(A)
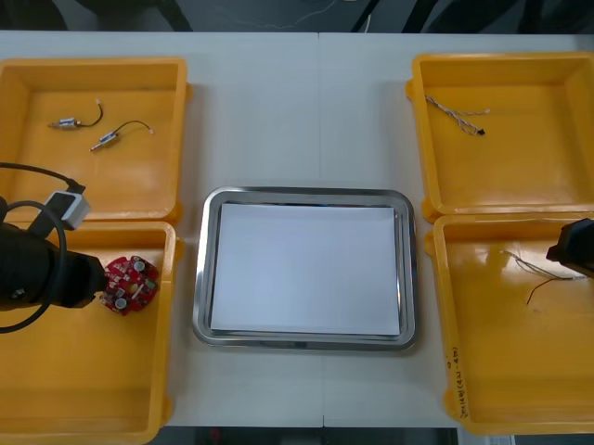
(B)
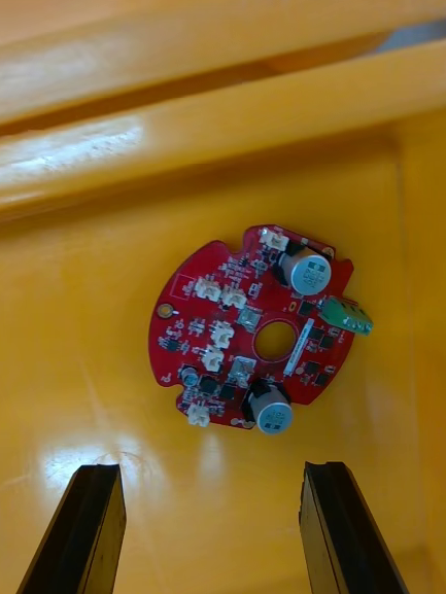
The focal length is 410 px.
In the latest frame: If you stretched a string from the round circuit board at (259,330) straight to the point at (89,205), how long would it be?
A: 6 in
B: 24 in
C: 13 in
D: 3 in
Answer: D
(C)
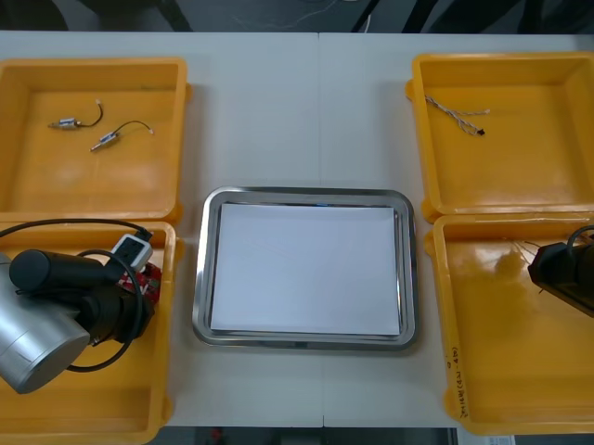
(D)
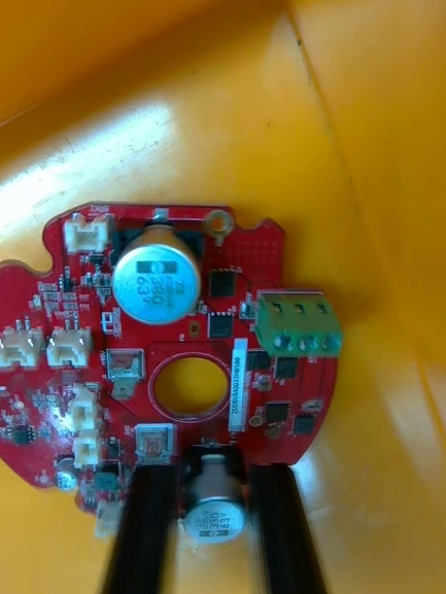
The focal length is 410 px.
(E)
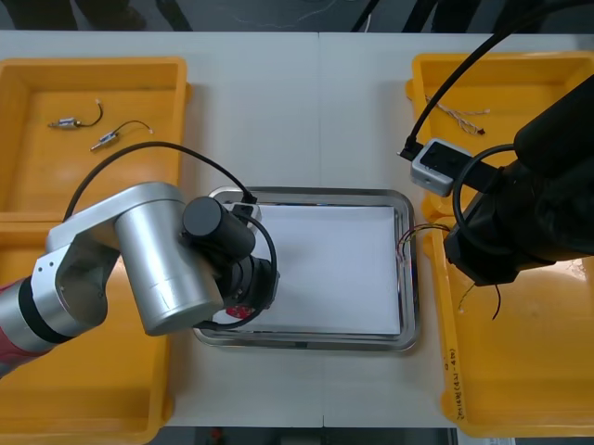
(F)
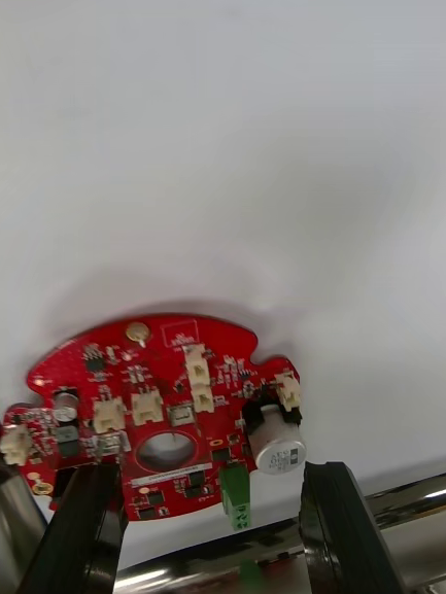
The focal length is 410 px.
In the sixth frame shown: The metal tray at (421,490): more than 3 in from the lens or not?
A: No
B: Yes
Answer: B
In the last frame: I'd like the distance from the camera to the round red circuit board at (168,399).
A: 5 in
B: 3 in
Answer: A
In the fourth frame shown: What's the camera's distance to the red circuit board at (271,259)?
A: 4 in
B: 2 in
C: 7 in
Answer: A
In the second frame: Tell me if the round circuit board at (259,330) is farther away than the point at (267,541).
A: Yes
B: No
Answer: B
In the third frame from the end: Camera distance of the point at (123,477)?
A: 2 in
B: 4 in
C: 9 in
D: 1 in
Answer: B
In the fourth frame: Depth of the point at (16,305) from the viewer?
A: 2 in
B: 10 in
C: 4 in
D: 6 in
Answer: C
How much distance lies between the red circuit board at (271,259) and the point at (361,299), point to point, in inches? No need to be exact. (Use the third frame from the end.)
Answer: 1 in
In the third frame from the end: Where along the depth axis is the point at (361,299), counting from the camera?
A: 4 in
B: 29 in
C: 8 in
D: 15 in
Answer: A
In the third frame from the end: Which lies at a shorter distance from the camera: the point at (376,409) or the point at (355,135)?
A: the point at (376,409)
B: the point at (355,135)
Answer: B
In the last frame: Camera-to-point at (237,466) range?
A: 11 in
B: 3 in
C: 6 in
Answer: C
